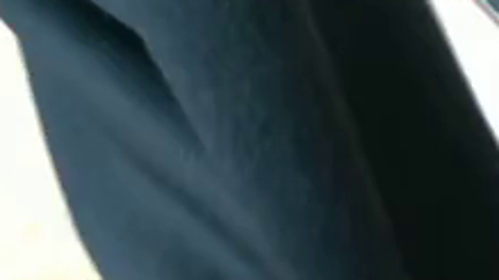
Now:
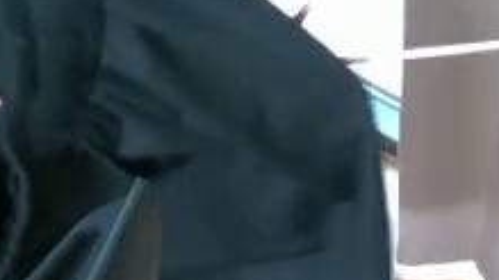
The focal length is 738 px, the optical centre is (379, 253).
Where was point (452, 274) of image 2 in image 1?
out of view
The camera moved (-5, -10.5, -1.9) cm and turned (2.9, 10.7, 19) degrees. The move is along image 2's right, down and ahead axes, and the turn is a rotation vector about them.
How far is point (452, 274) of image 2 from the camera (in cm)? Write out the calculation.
Same point in image 1: out of view, so can't triangulate
Depth ~ 130.0 cm
